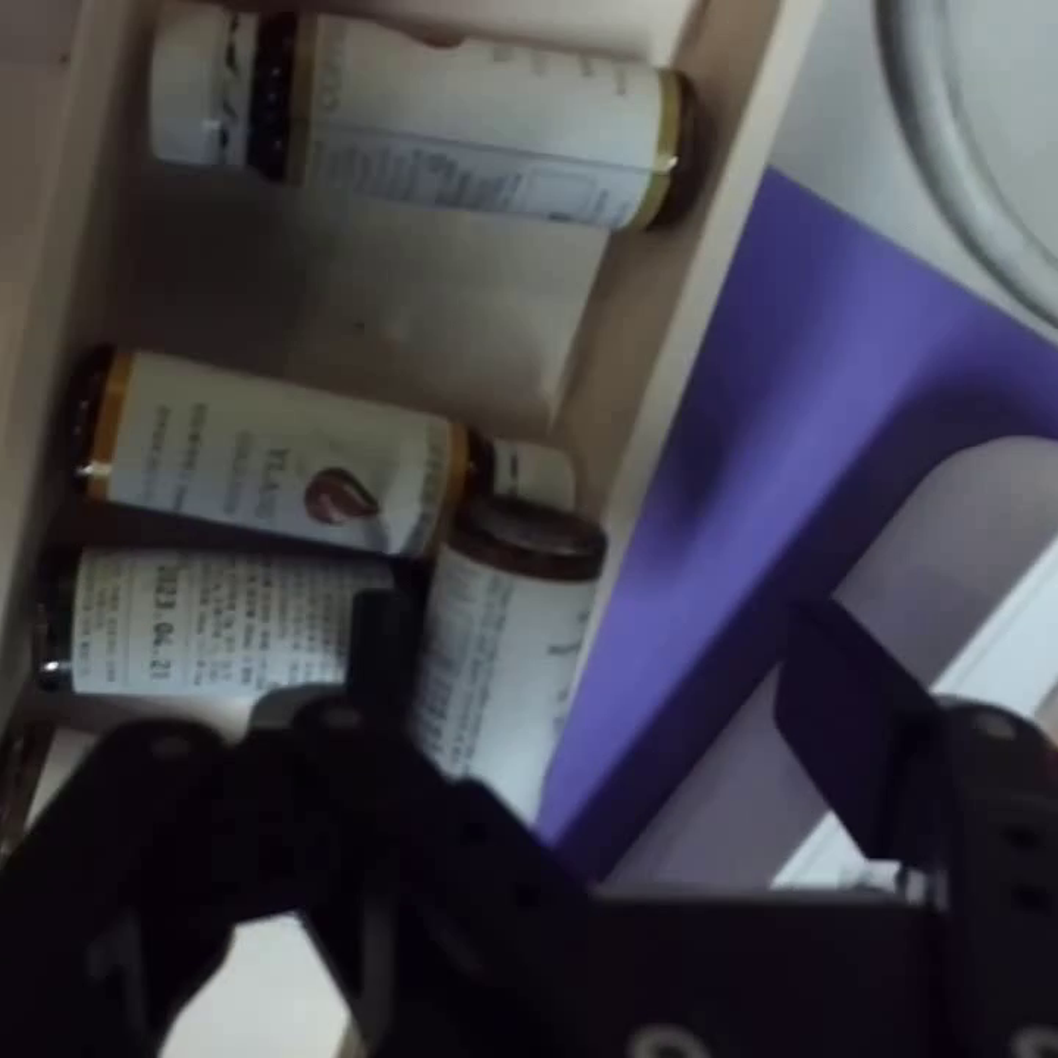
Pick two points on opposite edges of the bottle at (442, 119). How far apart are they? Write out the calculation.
Physical span ≈ 8.0 cm
Opposite edges: (151, 77), (704, 157)
Span in pixels = sqrt((704 - 151)^2 + (157 - 77)^2) = 559 px
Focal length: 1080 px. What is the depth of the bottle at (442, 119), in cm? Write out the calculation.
Depth = focal length * physical span / span in pixels = 1080 * 8.0 / 559 = 15.5 cm
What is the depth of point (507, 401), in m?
0.19
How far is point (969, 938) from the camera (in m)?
0.08
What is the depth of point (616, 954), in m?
0.08
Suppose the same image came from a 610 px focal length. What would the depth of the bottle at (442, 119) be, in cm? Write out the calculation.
Depth = focal length * physical span / span in pixels = 610 * 8.0 / 559 = 8.7 cm
